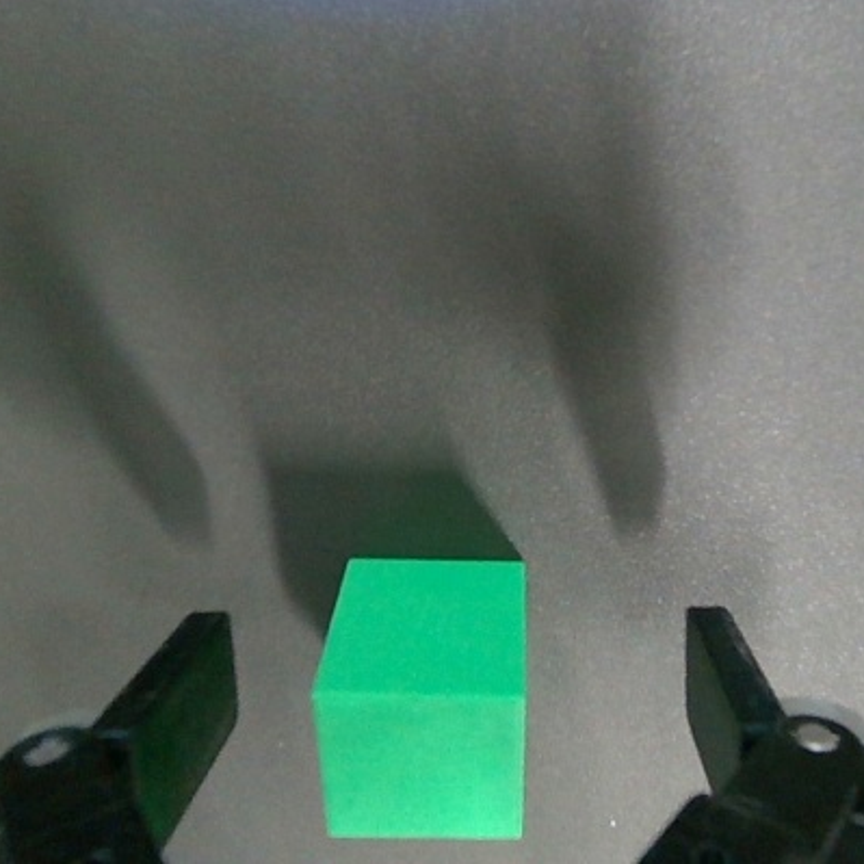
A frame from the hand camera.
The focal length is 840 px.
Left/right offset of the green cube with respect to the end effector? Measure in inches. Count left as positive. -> +0.2
